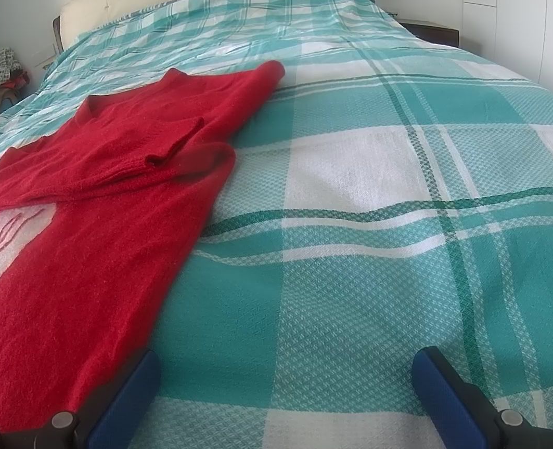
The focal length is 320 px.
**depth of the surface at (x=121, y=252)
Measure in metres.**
approx. 0.142 metres

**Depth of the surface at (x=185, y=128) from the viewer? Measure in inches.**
approx. 8.2 inches

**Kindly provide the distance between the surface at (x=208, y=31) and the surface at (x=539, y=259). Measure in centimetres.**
approx. 125.2 centimetres

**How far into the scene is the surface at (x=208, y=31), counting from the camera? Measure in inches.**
approx. 40.8 inches

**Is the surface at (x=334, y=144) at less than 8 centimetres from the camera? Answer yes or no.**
no

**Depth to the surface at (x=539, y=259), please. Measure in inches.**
approx. 4.0 inches

